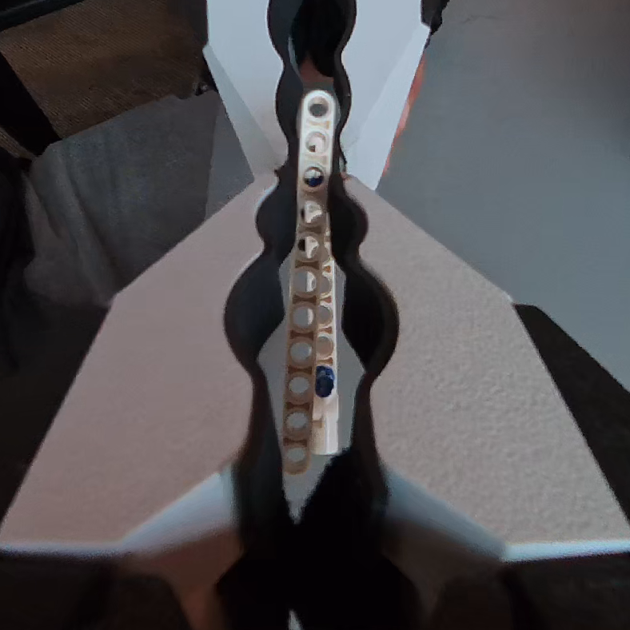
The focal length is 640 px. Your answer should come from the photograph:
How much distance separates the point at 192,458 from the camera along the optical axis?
7.5 cm

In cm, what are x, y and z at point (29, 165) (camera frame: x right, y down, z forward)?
(-23.9, -12.9, 53.6)

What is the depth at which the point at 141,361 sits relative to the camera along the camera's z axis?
8.7 centimetres

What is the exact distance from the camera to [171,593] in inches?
2.47

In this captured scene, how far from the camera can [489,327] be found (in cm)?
9.2

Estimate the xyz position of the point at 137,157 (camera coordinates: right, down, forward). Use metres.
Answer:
(-0.136, -0.126, 0.493)

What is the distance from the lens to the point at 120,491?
7.2 cm

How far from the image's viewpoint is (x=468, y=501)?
0.070m

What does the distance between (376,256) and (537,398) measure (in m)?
0.036

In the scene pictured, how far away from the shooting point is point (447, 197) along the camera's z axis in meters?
0.264

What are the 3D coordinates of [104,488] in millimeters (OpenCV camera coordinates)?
(-22, 18, 72)

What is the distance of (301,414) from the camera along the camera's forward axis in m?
0.152

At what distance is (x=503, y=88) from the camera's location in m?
0.269
